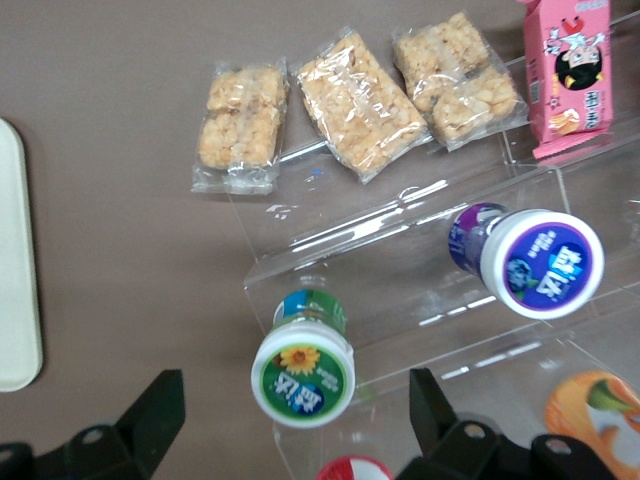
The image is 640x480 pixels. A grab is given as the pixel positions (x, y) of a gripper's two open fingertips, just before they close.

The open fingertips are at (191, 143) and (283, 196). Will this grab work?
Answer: Yes

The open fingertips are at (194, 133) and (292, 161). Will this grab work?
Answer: Yes

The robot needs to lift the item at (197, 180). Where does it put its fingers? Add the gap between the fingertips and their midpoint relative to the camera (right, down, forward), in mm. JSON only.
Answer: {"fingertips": [[194, 120], [296, 129]], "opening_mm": 87, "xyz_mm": [-67, -98, 327]}

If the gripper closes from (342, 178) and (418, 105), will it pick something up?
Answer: Yes

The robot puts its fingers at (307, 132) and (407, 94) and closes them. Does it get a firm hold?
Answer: No

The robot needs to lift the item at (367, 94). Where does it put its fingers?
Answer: [[351, 184], [409, 92]]

